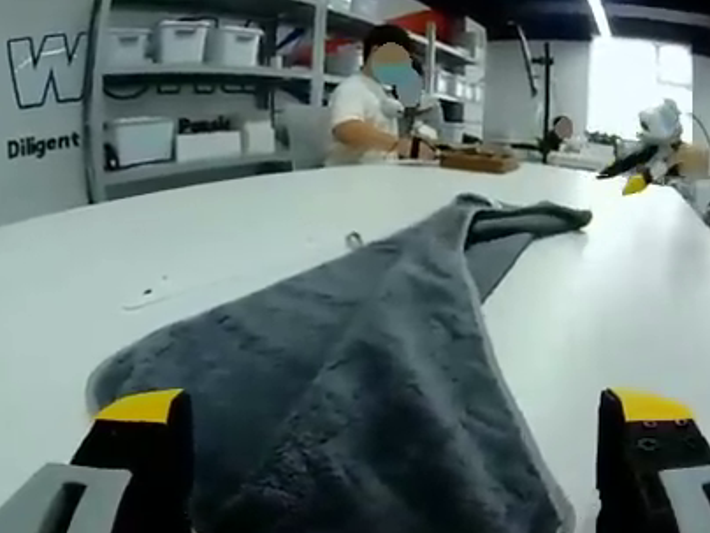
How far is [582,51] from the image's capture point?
4.455 meters

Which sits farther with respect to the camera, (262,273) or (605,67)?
(605,67)

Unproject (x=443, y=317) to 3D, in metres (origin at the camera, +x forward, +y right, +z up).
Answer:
(0.286, 0.069, -0.041)

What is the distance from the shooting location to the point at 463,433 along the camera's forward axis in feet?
0.580

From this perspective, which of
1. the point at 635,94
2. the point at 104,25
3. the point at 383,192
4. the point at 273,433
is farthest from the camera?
the point at 635,94

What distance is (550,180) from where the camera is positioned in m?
1.145

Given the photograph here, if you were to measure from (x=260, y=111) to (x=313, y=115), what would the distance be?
1257 millimetres

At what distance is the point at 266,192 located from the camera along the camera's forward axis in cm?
82.8

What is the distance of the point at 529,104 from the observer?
5083 mm

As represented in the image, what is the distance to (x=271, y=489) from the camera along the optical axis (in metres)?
0.137

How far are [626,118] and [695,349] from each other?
19.965 feet

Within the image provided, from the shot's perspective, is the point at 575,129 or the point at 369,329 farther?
the point at 575,129

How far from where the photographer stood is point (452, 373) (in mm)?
228

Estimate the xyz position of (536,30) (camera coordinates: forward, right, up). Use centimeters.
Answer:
(466.5, 292.2, 382.3)

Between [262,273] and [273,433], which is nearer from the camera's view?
[273,433]

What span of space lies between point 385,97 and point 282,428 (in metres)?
1.608

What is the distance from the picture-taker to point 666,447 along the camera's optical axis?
6.2 cm

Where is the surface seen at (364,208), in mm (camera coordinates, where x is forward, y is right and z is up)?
(679, 17, 106)

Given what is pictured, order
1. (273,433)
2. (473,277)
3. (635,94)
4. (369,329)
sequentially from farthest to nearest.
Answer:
1. (635,94)
2. (473,277)
3. (369,329)
4. (273,433)

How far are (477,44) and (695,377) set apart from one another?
5.123m

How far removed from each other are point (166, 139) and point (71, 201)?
779 millimetres

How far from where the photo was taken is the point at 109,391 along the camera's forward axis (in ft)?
0.609

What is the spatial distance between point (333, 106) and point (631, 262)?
1.347m
